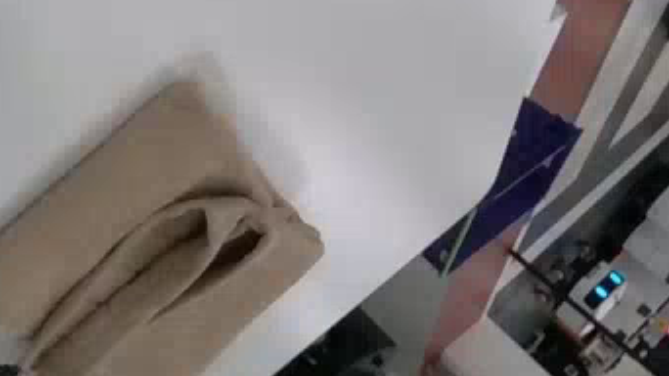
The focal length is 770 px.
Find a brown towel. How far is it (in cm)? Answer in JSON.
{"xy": [132, 273], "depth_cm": 47.3}
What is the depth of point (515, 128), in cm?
242.6
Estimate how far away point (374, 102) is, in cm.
57.4
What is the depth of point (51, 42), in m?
0.324
